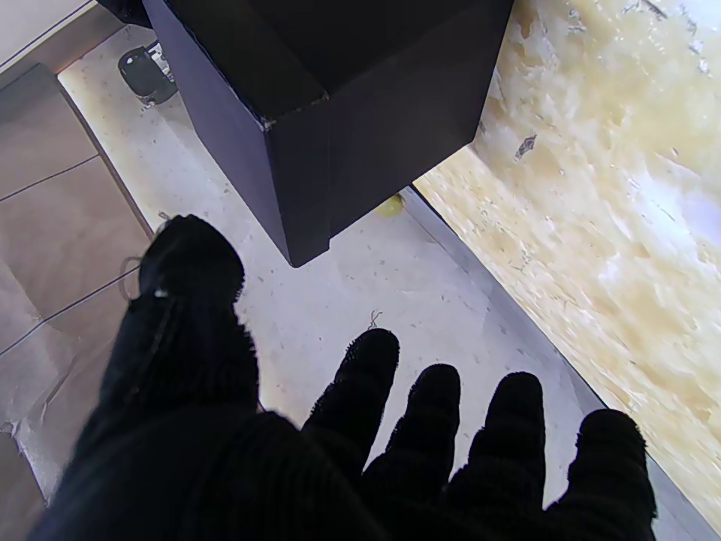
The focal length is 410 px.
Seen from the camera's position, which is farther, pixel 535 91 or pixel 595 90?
pixel 535 91

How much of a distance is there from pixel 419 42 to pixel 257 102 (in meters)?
0.081

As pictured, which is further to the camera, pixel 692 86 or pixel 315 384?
pixel 315 384

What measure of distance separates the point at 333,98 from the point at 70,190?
0.600 metres

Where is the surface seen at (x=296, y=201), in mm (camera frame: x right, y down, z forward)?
(-37, -39, 238)

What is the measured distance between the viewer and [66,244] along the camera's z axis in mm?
572

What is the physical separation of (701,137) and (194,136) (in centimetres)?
66.0

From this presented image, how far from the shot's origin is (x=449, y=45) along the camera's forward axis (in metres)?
0.211

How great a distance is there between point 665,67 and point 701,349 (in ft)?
0.590

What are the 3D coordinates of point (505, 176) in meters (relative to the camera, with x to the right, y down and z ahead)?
(0.116, -0.075, 0.327)

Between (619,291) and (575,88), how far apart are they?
0.496 ft

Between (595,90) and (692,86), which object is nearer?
(692,86)

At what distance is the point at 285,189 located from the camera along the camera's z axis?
0.221 meters

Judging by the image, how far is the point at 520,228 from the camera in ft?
1.173

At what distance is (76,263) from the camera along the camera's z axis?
557 millimetres

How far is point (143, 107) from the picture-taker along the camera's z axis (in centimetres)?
69.6

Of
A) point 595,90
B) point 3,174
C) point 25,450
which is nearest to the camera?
point 595,90

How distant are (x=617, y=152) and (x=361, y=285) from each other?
0.361 m

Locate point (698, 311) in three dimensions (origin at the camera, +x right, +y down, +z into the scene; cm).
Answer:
(19.7, 2.4, 23.3)

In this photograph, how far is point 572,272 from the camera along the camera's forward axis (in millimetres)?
328

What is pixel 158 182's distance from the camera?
623 mm

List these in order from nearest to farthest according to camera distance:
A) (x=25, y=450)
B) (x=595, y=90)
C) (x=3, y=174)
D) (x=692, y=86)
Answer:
(x=692, y=86) < (x=595, y=90) < (x=25, y=450) < (x=3, y=174)

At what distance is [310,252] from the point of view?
0.309 metres
